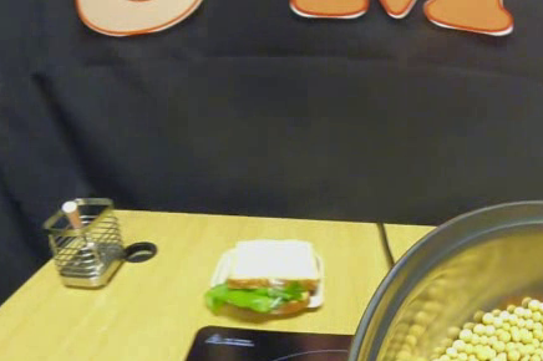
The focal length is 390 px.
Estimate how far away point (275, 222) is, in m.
0.639
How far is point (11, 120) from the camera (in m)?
0.589
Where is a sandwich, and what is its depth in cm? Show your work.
Pixel: (268, 280)
Edges: (217, 277), (320, 277)
Size in pixels = 320 − 217 = 103 px
Real size ≈ 11.5 cm
Depth = focal length × real size / size in pixels = 390 × 11.5 / 103 = 43.5 cm
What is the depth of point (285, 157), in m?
0.612
